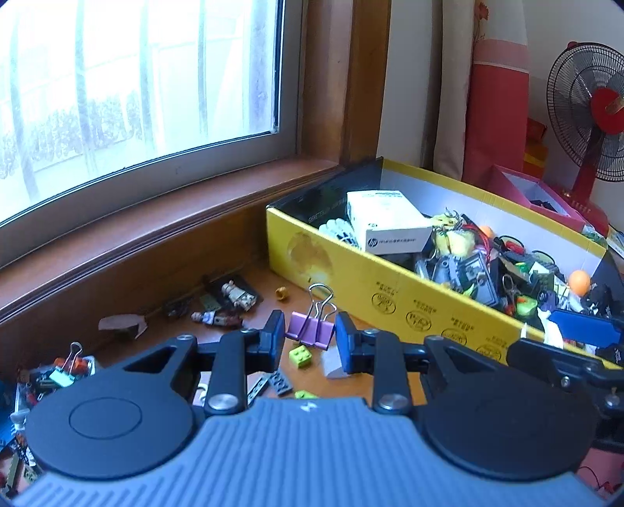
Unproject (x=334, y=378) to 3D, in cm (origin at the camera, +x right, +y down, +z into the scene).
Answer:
(2.4, 12.4, 25.7)

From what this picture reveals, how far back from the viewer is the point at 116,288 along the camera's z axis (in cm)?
25.3

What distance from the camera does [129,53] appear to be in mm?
253

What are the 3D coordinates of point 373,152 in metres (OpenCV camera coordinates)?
(0.123, -0.182, 0.523)

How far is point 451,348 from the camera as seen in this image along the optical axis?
8.3 cm

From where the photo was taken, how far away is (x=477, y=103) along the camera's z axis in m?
0.597

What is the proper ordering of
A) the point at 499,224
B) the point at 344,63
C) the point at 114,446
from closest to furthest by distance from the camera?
the point at 114,446
the point at 344,63
the point at 499,224

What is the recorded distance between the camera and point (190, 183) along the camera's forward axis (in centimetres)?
38.5

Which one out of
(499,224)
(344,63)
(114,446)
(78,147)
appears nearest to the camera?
(114,446)

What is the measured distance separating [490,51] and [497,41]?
3.8 centimetres

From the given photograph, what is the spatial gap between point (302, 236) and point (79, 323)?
264 mm

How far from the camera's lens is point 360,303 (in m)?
0.306

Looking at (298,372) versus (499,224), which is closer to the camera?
(298,372)

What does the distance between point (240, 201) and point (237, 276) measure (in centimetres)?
9.7

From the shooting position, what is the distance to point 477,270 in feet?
0.870

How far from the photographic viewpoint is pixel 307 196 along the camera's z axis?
0.387 meters

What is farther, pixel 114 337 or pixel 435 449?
pixel 114 337

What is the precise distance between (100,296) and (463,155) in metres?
0.831

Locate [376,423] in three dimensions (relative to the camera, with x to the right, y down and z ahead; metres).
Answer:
(0.014, 0.037, 0.052)

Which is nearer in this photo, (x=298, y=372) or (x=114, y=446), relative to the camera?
(x=114, y=446)

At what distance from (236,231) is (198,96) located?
8.29 inches

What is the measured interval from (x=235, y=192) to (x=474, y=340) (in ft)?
1.065

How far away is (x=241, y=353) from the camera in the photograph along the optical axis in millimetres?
89
